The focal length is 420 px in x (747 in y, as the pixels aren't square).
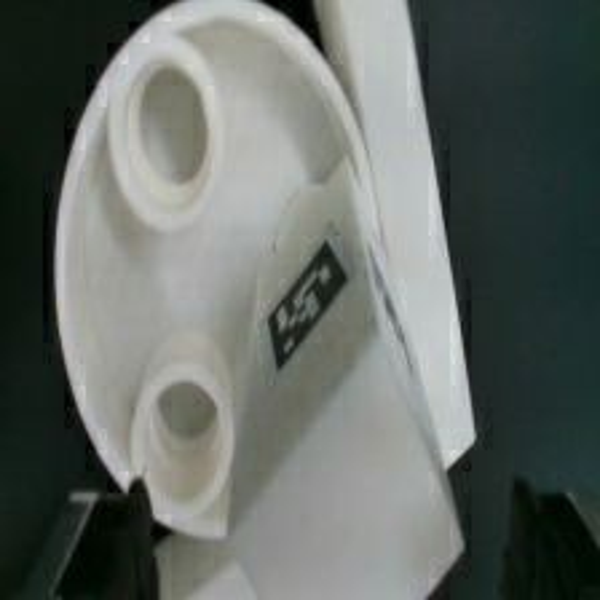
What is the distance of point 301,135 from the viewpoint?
0.147 meters

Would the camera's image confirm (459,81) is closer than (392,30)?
No

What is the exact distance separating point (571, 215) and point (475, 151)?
0.172ft

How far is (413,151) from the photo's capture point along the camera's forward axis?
13.8 centimetres

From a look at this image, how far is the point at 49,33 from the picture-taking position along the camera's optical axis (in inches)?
5.44

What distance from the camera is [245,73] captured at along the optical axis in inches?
5.51

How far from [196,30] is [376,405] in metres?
0.087

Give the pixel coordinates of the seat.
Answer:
[162,242]

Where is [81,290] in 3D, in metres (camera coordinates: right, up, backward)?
(-0.070, 0.001, -0.133)

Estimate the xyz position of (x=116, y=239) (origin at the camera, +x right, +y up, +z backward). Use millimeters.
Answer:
(-63, 10, -143)

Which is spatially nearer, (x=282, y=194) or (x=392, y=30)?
(x=392, y=30)

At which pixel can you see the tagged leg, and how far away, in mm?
(336,322), 89 mm

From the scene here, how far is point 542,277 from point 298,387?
0.150 meters

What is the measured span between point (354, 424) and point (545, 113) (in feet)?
0.484

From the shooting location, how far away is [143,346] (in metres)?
0.150

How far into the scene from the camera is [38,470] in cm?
16.0

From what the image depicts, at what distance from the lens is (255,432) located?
0.295ft

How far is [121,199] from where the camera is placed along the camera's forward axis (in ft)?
0.464

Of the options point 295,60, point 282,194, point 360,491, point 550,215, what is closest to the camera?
point 360,491
